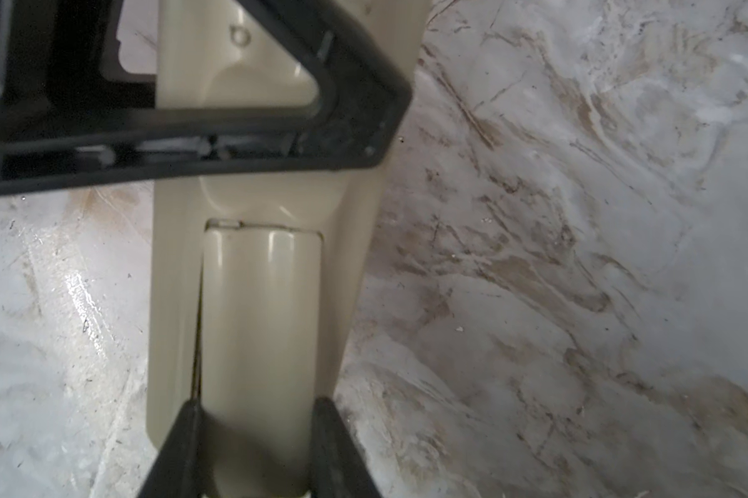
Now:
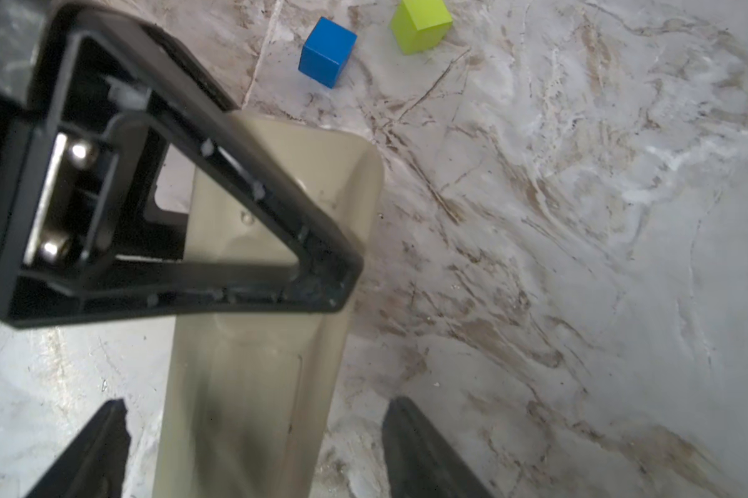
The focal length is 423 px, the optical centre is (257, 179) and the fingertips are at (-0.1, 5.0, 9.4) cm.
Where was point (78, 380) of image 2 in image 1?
[57, 320]
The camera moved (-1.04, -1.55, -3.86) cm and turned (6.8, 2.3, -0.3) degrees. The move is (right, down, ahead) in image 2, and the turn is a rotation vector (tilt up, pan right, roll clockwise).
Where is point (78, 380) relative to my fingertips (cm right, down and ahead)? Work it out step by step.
In image 1: (57, 320)
Lens distortion: small
Corrected for the turn = (57, 320) rotated by (-6.8, -2.3, 0.3) degrees = (24, 381)
Disparity in x = 24 - 78 = -54 px
Pixels from centre = 24 - 257 = -233 px
Depth = (focal length * move right - pixels from centre * move ahead) / disparity = (423 * (-1.04) - (-233) * (-3.86)) / (-54) = (-439.92 - 899.38) / (-54) = -1339.3 / (-54) = 24.8 cm
Right of the camera ≈ -10.5 cm
Down from the camera ≈ 11.1 cm
Offset = (right, down, depth) - fingertips = (-10.5, 11.1, 24.8) - (-0.1, 5.0, 9.4) = (-10.4, 6.1, 15.4) cm
Would closing now pinch that exact spot? no
